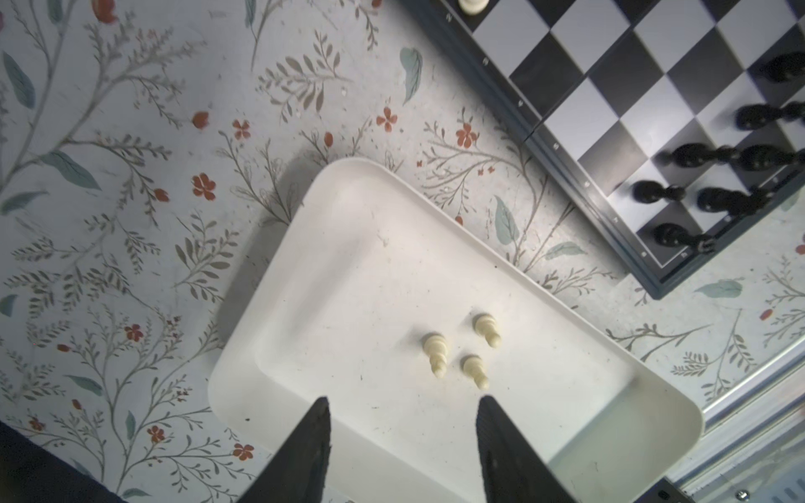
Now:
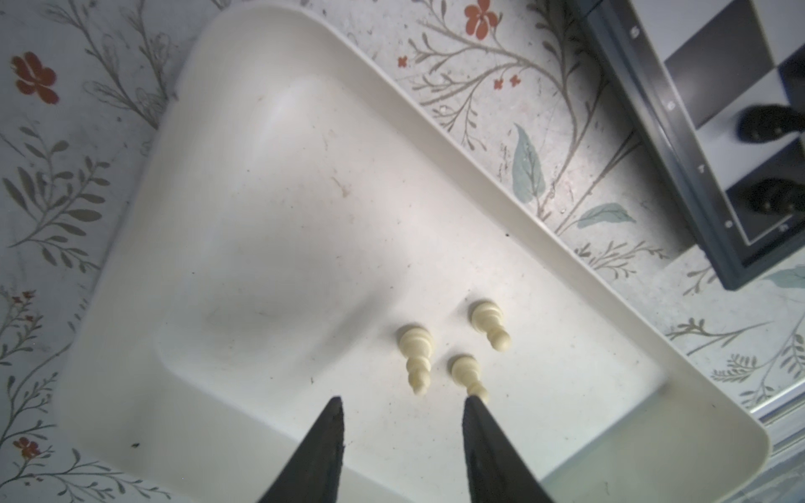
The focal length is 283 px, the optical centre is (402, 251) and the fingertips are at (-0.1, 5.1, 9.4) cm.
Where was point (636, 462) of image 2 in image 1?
[617, 443]
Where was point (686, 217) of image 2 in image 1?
[615, 251]
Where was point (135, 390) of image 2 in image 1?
[246, 382]
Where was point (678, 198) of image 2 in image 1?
[605, 239]
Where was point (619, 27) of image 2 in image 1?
[545, 146]
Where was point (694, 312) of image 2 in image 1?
[646, 319]
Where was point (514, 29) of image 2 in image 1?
[487, 140]
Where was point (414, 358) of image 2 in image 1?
[434, 354]
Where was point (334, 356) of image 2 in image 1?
[378, 358]
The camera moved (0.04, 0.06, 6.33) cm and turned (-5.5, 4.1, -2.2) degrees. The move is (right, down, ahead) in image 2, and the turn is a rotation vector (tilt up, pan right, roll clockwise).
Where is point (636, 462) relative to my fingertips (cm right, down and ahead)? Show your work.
In image 1: (617, 443)
Lens distortion: small
Without the rotation = (617, 443) rotated by (5.5, -4.1, 2.2) degrees = (570, 405)
Shift in x = 570 − 636 = -66 px
Pixels from centre = 570 − 402 = 168 px
Depth = (focal length × move right − pixels from centre × move ahead) / shift = (283 × 0.04 − 168 × 6.33) / (-66) = (11.32 − 1063.44) / (-66) = -1052.12 / (-66) = 15.9 cm
Right of the camera ≈ 13.2 cm
Down from the camera ≈ 11.1 cm
Offset = (right, down, depth) − fingertips = (13.2, 11.1, 15.9) − (-0.1, 5.1, 9.4) = (13.3, 6.0, 6.5) cm
If I closed now, would that point be between the fingertips? no
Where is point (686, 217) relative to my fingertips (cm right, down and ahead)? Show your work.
In image 1: (615, 251)
Lens distortion: small
Without the rotation = (615, 251) rotated by (5.5, -4.1, 2.2) degrees = (586, 232)
Shift in x = 586 − 686 = -100 px
Pixels from centre = 586 − 402 = 184 px
Depth = (focal length × move right − pixels from centre × move ahead) / shift = (283 × 0.04 − 184 × 6.33) / (-100) = (11.32 − 1164.72) / (-100) = -1153.4 / (-100) = 11.5 cm
Right of the camera = (x − centre x) × depth / focal length = (686 − 402) × 11.5 / 283 = 11.5 cm
Down from the camera = (y − centre y) × depth / focal length = (217 − 251) × 11.5 / 283 = -1.4 cm
Offset = (right, down, depth) − fingertips = (11.5, -1.4, 11.5) − (-0.1, 5.1, 9.4) = (11.6, -6.5, 2.1) cm
If I closed now, would that point be between the fingertips? no
